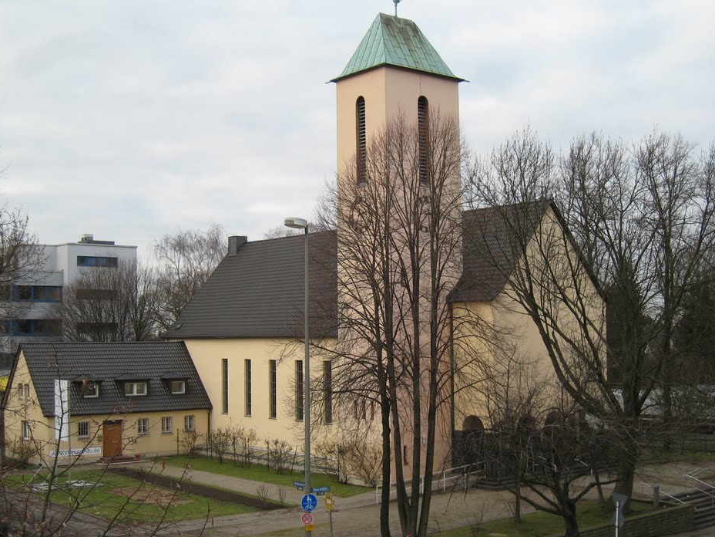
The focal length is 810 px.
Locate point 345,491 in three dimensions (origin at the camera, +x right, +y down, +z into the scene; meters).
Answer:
(-0.44, 8.25, 30.12)

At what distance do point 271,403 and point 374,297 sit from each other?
1796 centimetres

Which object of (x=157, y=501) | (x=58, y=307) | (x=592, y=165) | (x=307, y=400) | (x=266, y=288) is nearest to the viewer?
(x=157, y=501)

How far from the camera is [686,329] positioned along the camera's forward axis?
36280 mm

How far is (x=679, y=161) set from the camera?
80.3ft

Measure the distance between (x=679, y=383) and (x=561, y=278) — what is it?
640 centimetres

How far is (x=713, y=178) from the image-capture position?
27807 millimetres

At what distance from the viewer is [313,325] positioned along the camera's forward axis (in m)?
26.4

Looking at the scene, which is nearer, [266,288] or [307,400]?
[307,400]

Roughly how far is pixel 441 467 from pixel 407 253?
10.5 meters

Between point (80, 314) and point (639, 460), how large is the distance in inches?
1959

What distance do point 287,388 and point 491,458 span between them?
17.7 m

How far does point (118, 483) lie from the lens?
31.5 meters

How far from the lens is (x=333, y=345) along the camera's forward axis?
3338cm

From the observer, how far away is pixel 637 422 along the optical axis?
22.2 meters

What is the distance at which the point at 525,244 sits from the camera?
25326mm

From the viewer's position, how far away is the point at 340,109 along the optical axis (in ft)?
103

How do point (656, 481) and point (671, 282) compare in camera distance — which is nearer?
point (671, 282)

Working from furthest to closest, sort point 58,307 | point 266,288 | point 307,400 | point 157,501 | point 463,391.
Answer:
point 58,307
point 266,288
point 463,391
point 307,400
point 157,501

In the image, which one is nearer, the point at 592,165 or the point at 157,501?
the point at 157,501

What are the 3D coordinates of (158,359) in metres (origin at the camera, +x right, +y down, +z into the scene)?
(-10.28, 4.71, 41.77)

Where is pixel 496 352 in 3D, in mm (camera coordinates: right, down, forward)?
(4860, 2920, 28323)

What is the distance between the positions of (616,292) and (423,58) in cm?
1178
